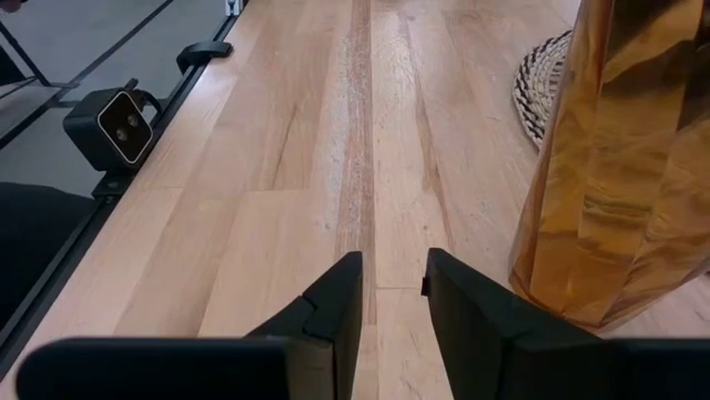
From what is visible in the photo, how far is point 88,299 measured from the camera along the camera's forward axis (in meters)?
0.203

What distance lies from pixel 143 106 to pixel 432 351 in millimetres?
304

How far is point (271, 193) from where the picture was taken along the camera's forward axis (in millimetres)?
255

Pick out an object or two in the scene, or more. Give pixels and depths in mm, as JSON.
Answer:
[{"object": "amber faceted cup", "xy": [621, 167], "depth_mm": 119}]

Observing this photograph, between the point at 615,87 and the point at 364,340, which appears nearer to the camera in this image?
the point at 615,87

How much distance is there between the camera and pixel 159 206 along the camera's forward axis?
0.825 feet

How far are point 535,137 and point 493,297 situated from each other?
24.2 cm

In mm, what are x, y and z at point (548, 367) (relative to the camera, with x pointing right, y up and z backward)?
(26, -23, -48)

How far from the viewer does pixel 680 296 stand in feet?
0.622

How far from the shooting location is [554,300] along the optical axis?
0.562ft

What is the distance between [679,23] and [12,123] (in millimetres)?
2431

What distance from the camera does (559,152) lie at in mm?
133

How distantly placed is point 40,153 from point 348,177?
1.908 metres

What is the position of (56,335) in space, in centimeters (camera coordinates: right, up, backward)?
(-16.1, -7.1, -19.0)

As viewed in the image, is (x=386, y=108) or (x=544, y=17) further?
(x=544, y=17)

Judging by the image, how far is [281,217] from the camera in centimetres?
23.9

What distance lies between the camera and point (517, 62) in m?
0.368

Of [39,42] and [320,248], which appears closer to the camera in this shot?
[320,248]
